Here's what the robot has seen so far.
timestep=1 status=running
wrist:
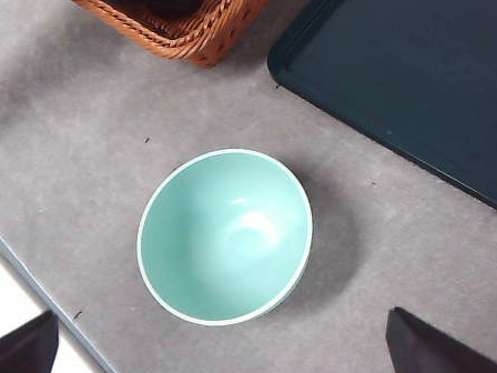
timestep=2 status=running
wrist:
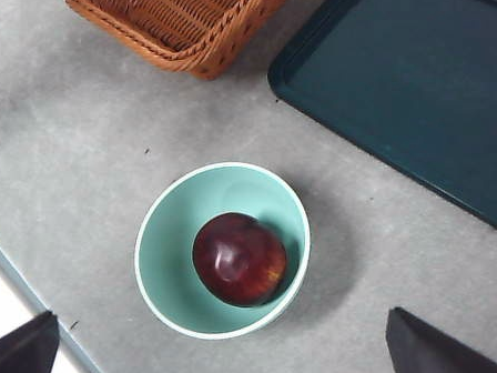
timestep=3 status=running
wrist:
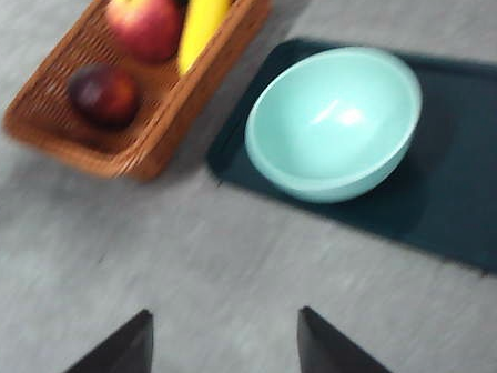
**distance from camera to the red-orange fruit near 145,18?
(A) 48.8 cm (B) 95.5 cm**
A

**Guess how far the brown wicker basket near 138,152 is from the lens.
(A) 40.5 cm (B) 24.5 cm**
A

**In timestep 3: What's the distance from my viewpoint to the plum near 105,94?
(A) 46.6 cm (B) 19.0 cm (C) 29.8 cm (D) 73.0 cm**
A

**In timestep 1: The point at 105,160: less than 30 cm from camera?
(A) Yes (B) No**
B

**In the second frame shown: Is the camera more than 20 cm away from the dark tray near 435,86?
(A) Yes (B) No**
A

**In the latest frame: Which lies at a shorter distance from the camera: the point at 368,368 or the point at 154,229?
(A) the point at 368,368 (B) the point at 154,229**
A

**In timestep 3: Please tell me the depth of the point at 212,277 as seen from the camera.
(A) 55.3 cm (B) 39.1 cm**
B

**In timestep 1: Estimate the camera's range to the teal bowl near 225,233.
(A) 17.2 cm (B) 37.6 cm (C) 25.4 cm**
B

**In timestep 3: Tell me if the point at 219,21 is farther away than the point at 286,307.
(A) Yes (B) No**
A

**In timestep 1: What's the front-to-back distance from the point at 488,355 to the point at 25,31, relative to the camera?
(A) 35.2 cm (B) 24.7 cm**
B

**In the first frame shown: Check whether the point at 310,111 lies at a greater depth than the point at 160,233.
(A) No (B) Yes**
B

